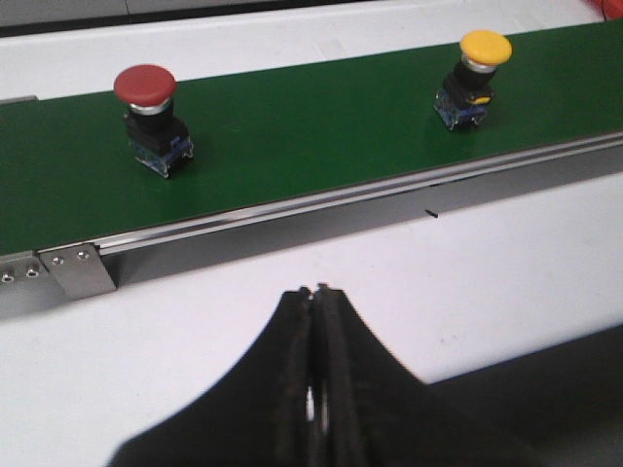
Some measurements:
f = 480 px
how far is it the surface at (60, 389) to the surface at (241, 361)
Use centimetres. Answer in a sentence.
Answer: A straight line from the surface at (60, 389) to the surface at (241, 361) would be 30.7 centimeters long.
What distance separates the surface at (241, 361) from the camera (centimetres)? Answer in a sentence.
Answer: The camera sees the surface at (241, 361) at a depth of 8.2 centimeters.
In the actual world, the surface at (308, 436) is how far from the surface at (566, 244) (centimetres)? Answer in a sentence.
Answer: Between the surface at (308, 436) and the surface at (566, 244), the distance is 40.9 centimeters.
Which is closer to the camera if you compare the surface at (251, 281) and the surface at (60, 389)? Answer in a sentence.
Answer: Between the surface at (251, 281) and the surface at (60, 389), the one more in the foreground is the surface at (60, 389).
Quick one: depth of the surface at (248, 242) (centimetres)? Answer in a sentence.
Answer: The range from the camera to the surface at (248, 242) is 40.7 centimeters.
